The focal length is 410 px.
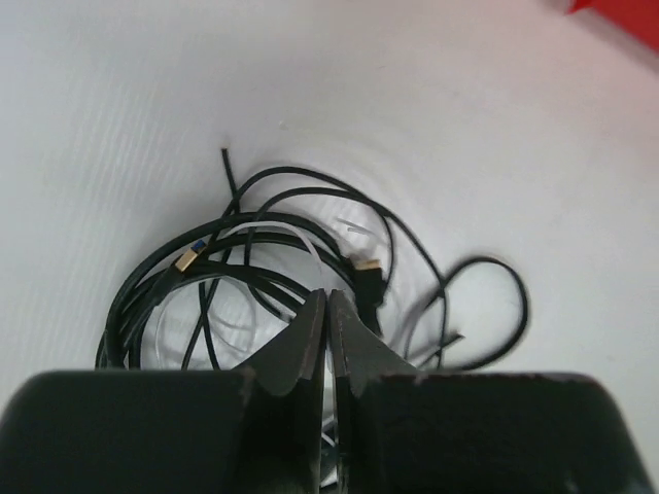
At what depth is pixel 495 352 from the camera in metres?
0.241

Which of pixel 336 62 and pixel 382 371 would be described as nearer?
pixel 382 371

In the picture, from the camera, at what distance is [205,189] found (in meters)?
0.202

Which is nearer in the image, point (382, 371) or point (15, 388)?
point (382, 371)

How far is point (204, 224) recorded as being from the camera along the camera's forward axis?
0.657 feet

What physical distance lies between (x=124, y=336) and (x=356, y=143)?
15.2 cm

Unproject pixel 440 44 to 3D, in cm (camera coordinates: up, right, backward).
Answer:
(11.0, 6.2, -20.1)

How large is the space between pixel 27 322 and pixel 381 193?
7.61 inches

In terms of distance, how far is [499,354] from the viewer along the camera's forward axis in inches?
9.47

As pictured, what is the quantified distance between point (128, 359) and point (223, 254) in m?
0.075

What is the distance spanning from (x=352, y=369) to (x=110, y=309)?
0.165 metres

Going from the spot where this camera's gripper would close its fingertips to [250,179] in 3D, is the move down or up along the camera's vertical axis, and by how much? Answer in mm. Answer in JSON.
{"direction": "up", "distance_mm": 57}

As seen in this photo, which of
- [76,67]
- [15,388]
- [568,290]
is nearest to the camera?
[76,67]

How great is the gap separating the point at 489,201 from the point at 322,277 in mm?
103

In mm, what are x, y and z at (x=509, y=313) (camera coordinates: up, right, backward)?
(-32, 114, -237)

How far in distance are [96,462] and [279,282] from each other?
0.577 feet

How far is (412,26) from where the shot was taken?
19.8cm

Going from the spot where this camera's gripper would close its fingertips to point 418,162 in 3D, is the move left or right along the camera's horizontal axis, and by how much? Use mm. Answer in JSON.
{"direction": "right", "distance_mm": 55}

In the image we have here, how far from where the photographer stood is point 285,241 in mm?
207

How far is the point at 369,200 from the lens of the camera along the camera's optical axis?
21.1cm

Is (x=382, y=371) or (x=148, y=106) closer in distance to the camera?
(x=382, y=371)

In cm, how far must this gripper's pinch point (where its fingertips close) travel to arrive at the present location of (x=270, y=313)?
7.5

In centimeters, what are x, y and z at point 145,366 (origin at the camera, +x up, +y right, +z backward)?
(-5.8, -9.3, -21.8)

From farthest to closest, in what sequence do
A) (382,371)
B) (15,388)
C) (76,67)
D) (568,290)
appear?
(568,290) → (15,388) → (76,67) → (382,371)

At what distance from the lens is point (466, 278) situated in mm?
229

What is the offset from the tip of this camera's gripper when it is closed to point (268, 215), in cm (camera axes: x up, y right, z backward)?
(3.9, -2.4, -5.6)

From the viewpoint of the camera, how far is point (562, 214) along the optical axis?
228 mm
